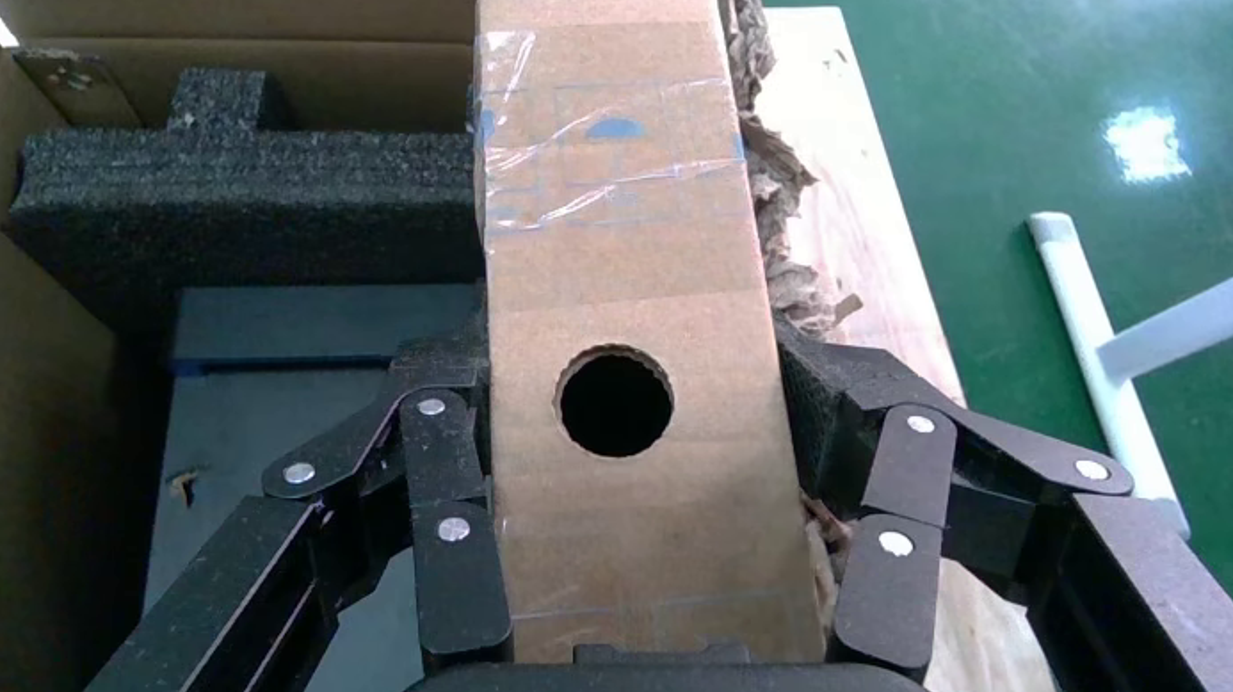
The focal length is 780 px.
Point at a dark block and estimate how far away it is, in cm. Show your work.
Position in the image: (212, 201)
Endpoints: (217, 70), (259, 283)
Size in pixels = sqrt((259 - 217)^2 + (283 - 70)^2) = 217 px
True size: about 10.5 cm
Depth = focal length * true size / size in pixels = 780 * 10.5 / 217 = 37.7 cm
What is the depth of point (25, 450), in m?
0.35
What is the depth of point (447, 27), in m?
0.38
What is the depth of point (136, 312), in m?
0.41
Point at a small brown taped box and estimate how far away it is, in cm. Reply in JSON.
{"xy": [652, 541], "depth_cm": 12.0}
